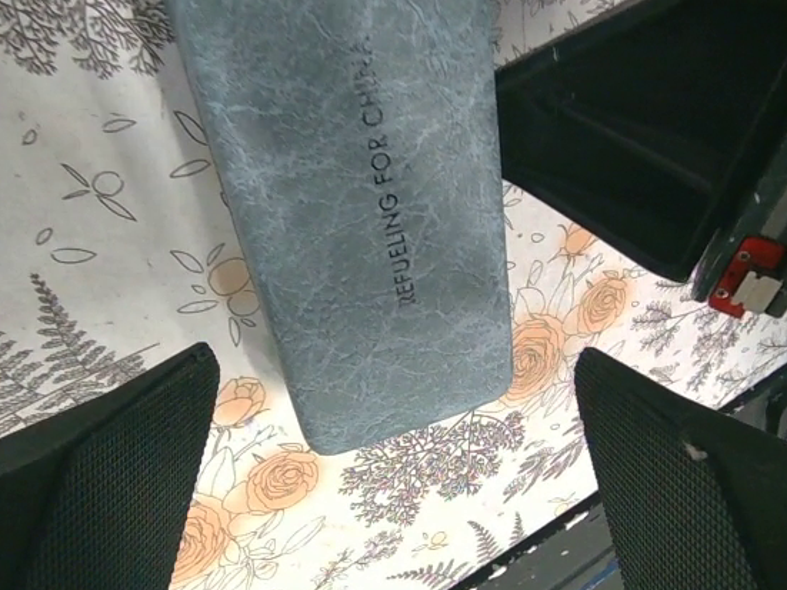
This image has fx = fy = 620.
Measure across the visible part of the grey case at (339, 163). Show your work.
True size: about 6.5 cm
Opposite edges: (227, 198), (495, 115)
Size in the image = sqrt((495 - 227)^2 + (198 - 115)^2) = 281 px
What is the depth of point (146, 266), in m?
0.166
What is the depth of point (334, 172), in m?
0.141
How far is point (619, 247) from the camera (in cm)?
15.0
